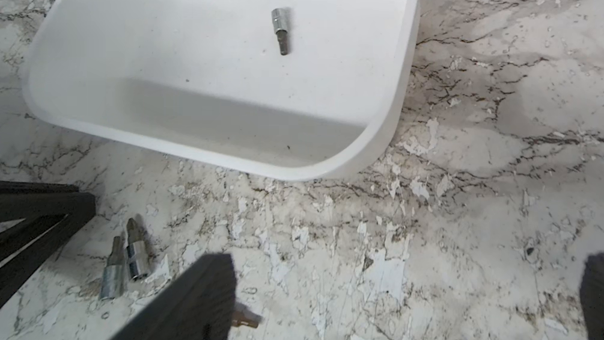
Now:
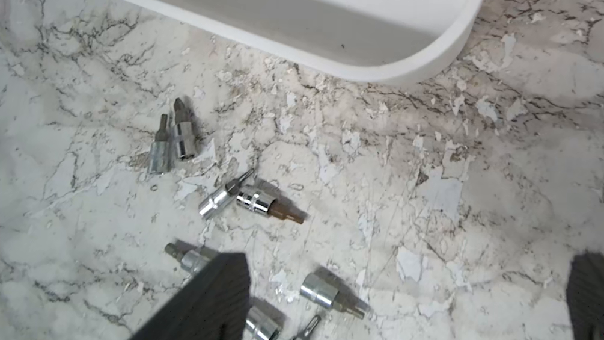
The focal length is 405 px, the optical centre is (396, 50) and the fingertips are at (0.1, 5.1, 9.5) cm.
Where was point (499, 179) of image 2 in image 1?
[435, 252]
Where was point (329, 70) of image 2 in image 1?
[273, 174]
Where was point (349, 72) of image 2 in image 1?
[293, 173]
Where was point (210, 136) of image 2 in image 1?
[163, 253]
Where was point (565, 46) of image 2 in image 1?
[479, 124]
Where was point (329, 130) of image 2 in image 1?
[279, 229]
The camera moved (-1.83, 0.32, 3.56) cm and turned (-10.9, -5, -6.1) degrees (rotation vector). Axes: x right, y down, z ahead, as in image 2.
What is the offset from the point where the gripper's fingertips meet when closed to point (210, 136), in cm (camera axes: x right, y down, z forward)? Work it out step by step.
Match in image 1: (163, 253)
Lens distortion: small
With the camera's turn undone = (163, 253) rotated by (10.9, 5, 6.1) degrees = (207, 137)
Disparity in x = 207 − 210 = -3 px, too small to triangulate
Estimated depth ≈ 24.7 cm
Right of the camera ≈ -11.4 cm
Down from the camera ≈ 4.9 cm
From the fingertips = (right, down, depth) − fingertips = (-11.4, 4.9, 24.7) − (0.1, 5.1, 9.5) = (-11.5, -0.2, 15.2) cm
Would the fingertips close on that exact spot? no
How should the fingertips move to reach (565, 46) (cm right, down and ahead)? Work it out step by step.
Match in image 1: (479, 124)
Lens distortion: small
With the camera's turn undone = (479, 124) rotated by (10.9, 5, 6.1) degrees = (510, 57)
Disparity in x = 510 − 565 = -55 px
Pixels from centre = 510 − 396 = 114 px
Depth = (focal length × move right − pixels from centre × move ahead) / disparity = (405 × (-1.83) − 114 × 3.56) / (-55) = (-741.15 − 405.84) / (-55) = -1146.99 / (-55) = 20.9 cm
Right of the camera = (x − centre x) × depth / focal length = (565 − 396) × 20.9 / 405 = 8.7 cm
Down from the camera = (y − centre y) × depth / focal length = (46 − 50) × 20.9 / 405 = -0.2 cm
From the fingertips = (right, down, depth) − fingertips = (8.7, -0.2, 20.9) − (0.1, 5.1, 9.5) = (8.6, -5.3, 11.4) cm
Would the fingertips close on that exact spot? no
